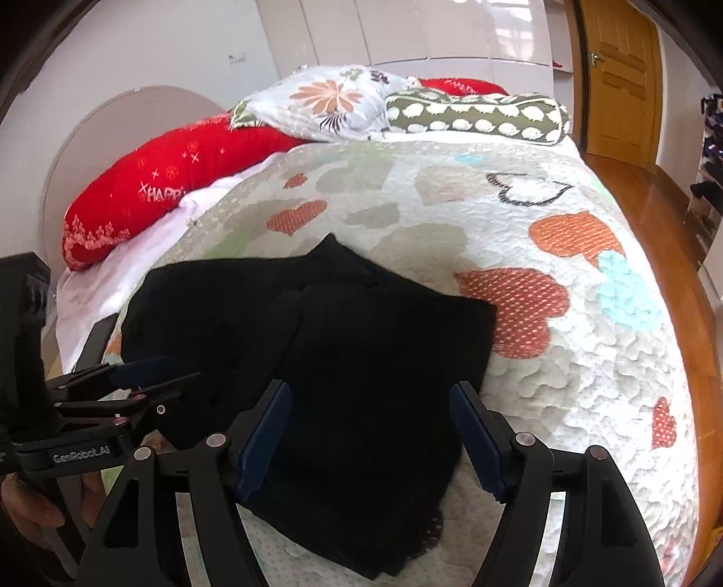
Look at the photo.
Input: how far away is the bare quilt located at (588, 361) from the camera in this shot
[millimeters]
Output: I'd estimate 148 mm.
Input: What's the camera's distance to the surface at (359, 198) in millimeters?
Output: Estimated at 358 mm.
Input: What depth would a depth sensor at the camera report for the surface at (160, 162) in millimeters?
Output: 528 mm, roughly.
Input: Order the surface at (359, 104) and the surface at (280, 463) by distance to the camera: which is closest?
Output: the surface at (280, 463)
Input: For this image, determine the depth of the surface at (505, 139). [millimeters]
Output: 435 mm, roughly.
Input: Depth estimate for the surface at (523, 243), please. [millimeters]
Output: The surface at (523, 243) sits about 223 mm away.
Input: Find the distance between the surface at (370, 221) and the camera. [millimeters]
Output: Its depth is about 310 mm.
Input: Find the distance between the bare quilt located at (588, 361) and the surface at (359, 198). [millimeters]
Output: About 328 mm, straight-line.
